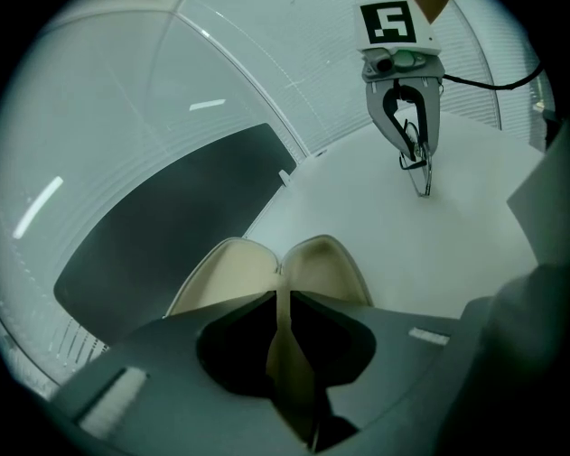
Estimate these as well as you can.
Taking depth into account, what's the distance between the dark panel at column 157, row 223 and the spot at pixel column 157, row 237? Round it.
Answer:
3 centimetres.
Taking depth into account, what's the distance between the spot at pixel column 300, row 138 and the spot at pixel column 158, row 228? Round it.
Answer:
80 centimetres.
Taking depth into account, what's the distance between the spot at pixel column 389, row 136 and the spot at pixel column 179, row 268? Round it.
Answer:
39 centimetres.
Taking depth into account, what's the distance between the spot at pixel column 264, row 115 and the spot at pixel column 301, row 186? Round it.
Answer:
50 centimetres.
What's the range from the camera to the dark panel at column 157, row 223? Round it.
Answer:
20 centimetres.
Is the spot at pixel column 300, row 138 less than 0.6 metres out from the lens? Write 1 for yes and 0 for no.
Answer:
0
